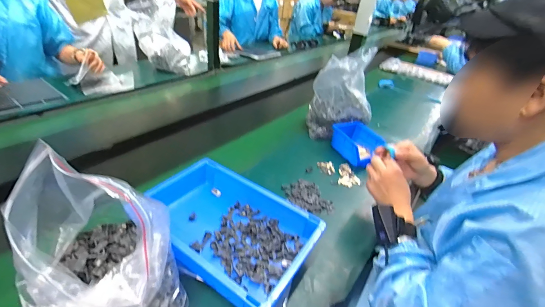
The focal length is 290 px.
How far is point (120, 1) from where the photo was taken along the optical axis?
64.18 inches

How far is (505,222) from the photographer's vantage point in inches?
14.11

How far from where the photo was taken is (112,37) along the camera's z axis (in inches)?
65.04

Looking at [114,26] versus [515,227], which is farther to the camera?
[114,26]

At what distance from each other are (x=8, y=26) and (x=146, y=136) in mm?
785

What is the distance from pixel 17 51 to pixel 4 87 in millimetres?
194

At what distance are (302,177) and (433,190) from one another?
12.20 inches

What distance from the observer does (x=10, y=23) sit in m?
1.07

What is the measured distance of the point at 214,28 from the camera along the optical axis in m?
1.35

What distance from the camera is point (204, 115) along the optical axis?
3.309ft

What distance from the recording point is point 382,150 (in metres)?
0.63

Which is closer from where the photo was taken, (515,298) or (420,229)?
(515,298)

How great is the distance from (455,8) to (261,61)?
4.538 ft

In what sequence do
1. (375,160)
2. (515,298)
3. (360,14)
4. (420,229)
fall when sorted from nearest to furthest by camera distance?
1. (515,298)
2. (420,229)
3. (375,160)
4. (360,14)

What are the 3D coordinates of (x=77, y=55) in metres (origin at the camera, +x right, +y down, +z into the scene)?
(-0.786, -0.396, 1.154)

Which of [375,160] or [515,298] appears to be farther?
[375,160]

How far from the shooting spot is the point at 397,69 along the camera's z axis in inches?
72.69

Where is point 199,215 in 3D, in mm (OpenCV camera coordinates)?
(-148, 126, 583)

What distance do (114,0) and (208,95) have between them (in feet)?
2.77

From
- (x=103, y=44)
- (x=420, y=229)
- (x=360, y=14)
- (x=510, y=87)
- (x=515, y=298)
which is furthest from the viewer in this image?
(x=103, y=44)

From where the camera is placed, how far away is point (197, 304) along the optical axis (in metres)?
0.45

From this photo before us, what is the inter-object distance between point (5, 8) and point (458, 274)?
1.55m

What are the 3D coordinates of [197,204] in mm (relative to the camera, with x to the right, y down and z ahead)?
(-159, 107, 608)
